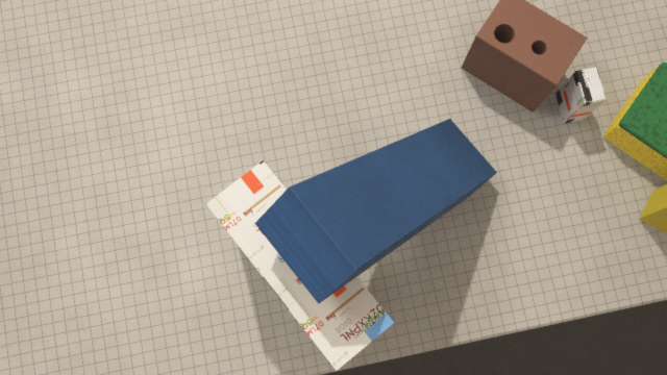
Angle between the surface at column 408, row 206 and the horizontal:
50°
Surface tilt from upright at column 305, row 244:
50°
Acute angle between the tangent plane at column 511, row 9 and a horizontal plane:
0°
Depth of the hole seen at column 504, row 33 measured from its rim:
1 in
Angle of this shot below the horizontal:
78°
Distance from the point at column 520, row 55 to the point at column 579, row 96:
2 in
